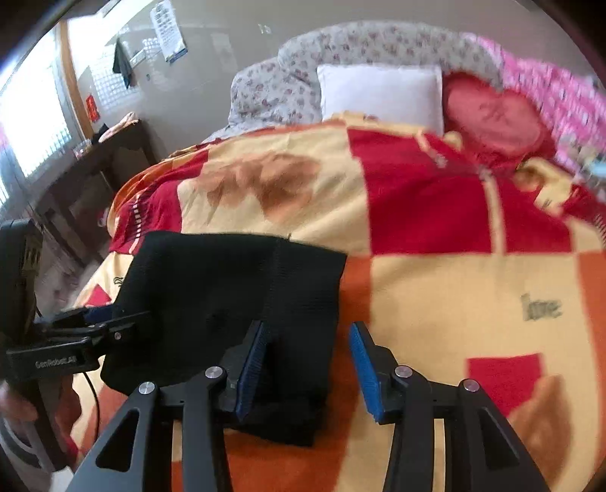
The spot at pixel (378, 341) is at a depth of 16.2 cm.
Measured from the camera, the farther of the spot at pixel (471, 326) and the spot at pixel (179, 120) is the spot at pixel (179, 120).
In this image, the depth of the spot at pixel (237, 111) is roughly 78.0 cm.
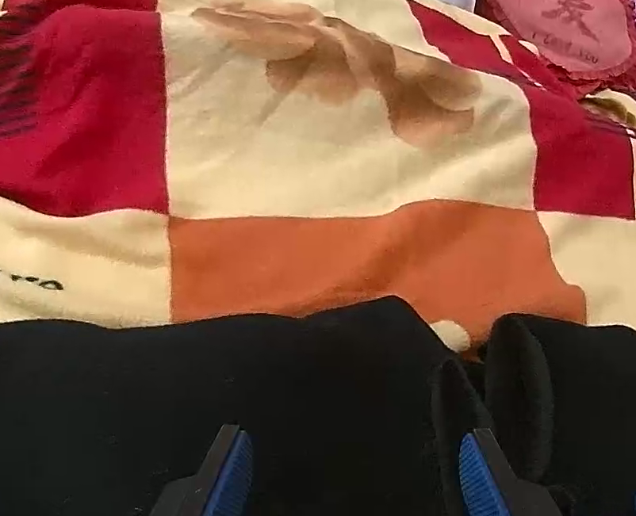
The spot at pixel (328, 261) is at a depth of 25.1 cm.
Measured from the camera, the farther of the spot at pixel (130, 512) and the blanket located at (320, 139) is the blanket located at (320, 139).
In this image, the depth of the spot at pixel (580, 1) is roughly 78.4 cm.
